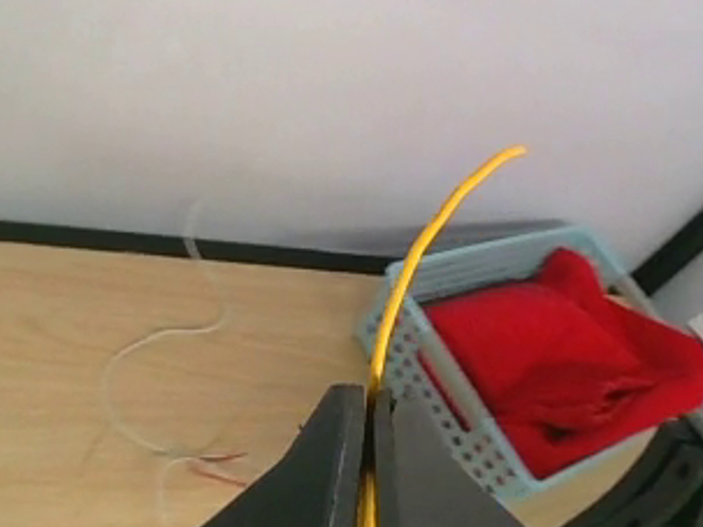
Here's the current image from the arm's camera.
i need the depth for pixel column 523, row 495 65.7 centimetres
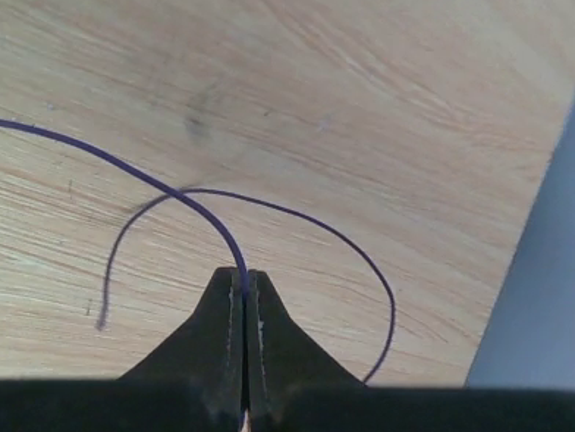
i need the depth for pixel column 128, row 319 25.9 centimetres
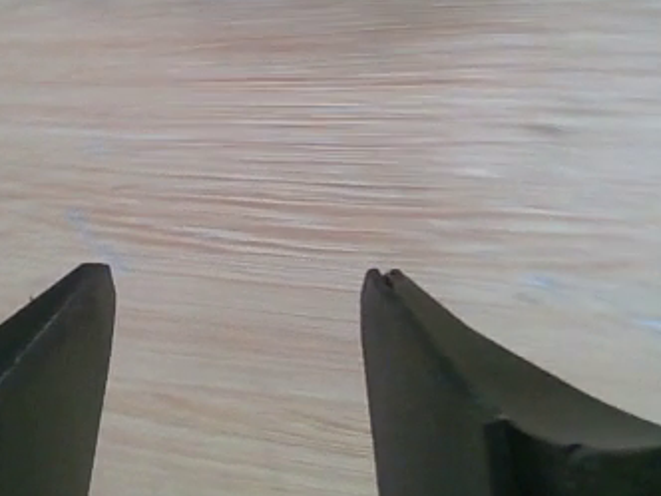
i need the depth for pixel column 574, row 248 19.6 centimetres
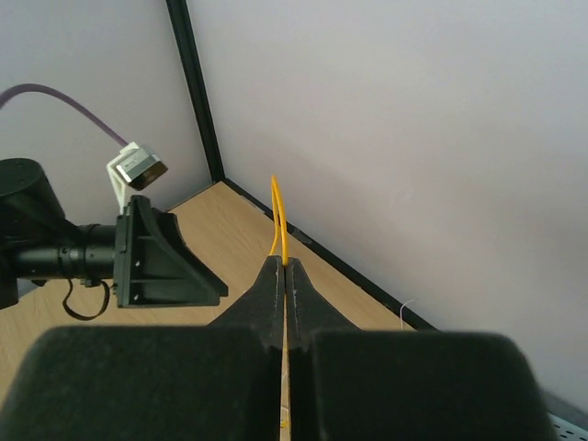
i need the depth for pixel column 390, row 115 48.5 centimetres
